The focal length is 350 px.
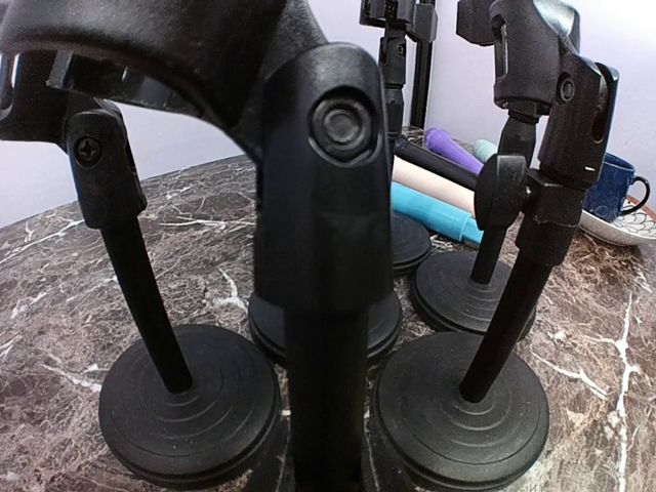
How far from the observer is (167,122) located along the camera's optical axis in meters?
0.507

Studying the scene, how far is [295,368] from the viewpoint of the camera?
0.202 feet

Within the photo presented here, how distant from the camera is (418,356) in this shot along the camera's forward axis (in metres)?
0.202

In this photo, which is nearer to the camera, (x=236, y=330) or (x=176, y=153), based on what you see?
(x=236, y=330)

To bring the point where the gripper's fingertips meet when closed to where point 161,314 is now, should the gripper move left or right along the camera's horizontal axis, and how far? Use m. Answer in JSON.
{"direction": "left", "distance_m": 0.076}

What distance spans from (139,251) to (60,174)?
0.449m

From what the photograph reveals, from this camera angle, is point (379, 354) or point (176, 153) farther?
point (176, 153)

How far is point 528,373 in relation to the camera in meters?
0.185

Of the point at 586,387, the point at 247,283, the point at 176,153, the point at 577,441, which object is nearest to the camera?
the point at 577,441

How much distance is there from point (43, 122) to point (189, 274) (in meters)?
0.218

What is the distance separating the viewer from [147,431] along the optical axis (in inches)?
5.98

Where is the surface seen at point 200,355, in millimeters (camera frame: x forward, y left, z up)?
(200, 73, -66)

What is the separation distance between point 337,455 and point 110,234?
113 mm

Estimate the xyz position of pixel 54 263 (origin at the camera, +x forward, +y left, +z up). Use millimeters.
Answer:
(300, 280, -17)

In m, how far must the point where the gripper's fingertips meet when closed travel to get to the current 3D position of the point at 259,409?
0.094

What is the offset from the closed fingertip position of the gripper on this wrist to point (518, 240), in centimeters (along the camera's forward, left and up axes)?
(2.7, -7.3, 5.7)

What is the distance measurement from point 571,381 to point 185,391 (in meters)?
0.255

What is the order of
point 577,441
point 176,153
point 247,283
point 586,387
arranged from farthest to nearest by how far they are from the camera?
point 176,153 → point 247,283 → point 586,387 → point 577,441

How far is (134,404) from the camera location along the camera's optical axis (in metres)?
0.165

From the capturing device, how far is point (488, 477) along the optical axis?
13.4cm

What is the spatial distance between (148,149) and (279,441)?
0.545m

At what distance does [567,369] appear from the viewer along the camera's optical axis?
0.663 ft

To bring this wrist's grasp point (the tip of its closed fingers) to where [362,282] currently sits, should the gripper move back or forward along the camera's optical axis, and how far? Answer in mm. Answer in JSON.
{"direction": "back", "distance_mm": 41}

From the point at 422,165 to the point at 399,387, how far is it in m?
0.369

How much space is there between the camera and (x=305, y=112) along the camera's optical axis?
0.046m

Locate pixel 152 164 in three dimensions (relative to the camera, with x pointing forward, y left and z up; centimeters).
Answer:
(52.1, 27.3, 13.6)
